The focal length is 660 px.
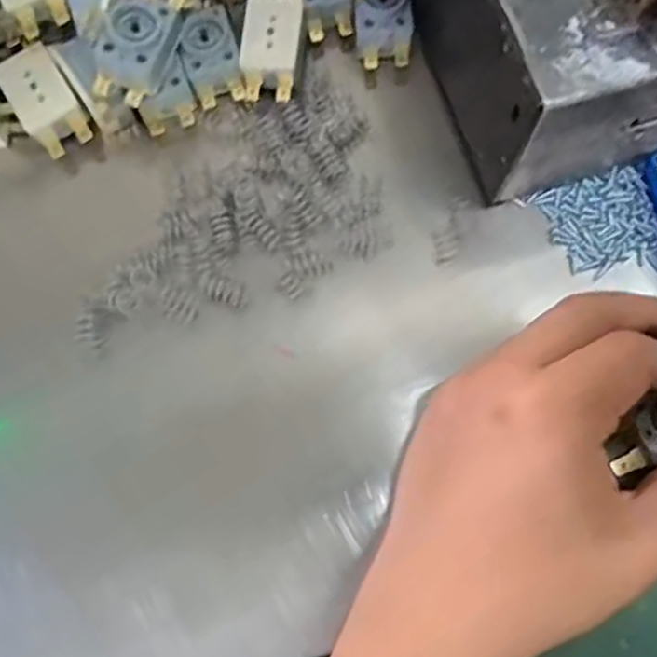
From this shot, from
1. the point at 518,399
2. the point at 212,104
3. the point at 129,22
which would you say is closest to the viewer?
the point at 518,399

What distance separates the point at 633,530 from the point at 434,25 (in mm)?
238

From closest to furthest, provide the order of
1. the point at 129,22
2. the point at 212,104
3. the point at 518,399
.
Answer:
the point at 518,399 → the point at 129,22 → the point at 212,104

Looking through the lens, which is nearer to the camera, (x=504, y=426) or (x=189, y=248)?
(x=504, y=426)

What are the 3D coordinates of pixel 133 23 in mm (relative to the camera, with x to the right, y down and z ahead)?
(-85, -132, 287)

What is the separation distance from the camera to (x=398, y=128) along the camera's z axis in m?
0.327

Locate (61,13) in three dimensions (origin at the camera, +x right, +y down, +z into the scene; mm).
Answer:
(-118, -139, 290)

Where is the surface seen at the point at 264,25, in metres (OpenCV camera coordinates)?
(-0.030, -0.141, 0.307)

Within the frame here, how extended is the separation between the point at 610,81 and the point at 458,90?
0.317ft

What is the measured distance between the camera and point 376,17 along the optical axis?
0.311 metres

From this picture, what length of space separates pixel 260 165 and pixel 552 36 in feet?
0.440

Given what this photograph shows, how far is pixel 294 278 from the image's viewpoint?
289 millimetres

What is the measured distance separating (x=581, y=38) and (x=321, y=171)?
12.0 centimetres

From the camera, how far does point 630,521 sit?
0.687ft

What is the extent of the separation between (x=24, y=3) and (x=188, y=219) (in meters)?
0.118

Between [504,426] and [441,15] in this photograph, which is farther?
[441,15]

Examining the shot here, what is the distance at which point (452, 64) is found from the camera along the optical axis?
31.8cm

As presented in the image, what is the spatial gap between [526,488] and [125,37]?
0.241m

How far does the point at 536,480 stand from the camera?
0.202m

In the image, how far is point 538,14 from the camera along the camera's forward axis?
0.773ft

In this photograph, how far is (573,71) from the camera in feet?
0.753

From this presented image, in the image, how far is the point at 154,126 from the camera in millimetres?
315

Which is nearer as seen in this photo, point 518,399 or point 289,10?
point 518,399
